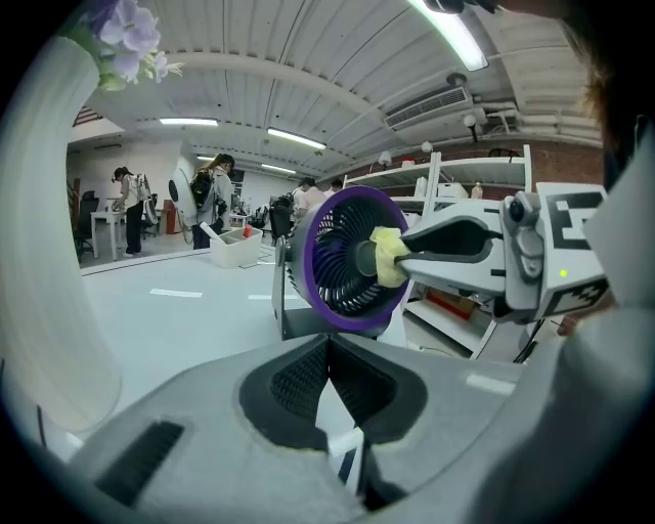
Measured from the camera, the cloth seen at 388,257 is 16cm away.
The range from the camera to the fan seen at 343,261 is 17cm.
The actual distance between the cloth seen at 388,257 and point 436,246 is close to 6cm.
The distance from the fan seen at 343,261 to point 436,284 is 10cm.
The range from the camera to point 429,337 is 138cm.
